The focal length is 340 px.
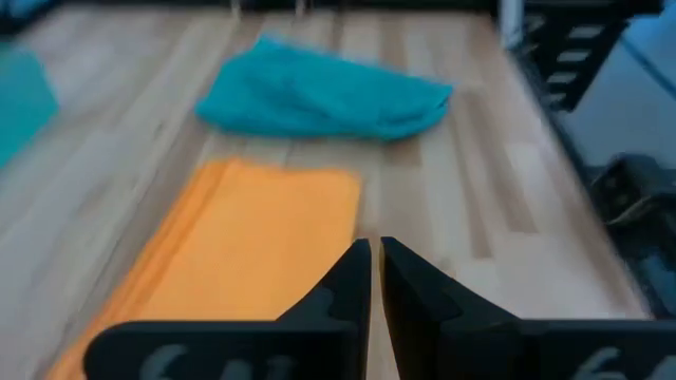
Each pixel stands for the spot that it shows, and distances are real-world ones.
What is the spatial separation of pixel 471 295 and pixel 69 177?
0.388m

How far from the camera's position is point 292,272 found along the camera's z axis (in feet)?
0.839

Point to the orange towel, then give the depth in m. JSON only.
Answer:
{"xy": [239, 247], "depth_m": 0.271}

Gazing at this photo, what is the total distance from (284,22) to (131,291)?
474 millimetres

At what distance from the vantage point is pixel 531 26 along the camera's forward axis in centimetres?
54.3

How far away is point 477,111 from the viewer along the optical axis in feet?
1.298

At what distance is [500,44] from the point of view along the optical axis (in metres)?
0.507

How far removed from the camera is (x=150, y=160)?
1.115 ft

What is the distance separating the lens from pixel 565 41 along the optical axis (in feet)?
1.849

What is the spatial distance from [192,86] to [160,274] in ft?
0.887

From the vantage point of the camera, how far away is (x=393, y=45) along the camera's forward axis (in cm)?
50.2

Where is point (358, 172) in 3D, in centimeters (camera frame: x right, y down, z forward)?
(1.7, -2.0, 33.0)

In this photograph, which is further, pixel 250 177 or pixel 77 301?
pixel 250 177

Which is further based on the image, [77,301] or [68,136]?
[68,136]

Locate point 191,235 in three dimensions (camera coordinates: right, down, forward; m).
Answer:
(-0.122, 0.034, 0.278)

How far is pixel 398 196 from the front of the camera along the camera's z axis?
12.18 inches

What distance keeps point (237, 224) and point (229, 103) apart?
0.153m
